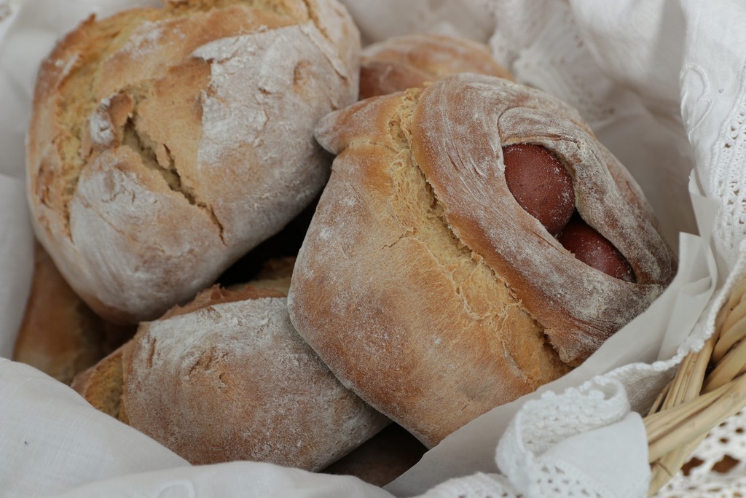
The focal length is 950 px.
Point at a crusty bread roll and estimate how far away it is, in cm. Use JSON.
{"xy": [464, 253], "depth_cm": 39.7}
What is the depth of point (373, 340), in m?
0.39
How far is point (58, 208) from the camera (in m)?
0.46
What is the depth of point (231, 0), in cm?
47.7
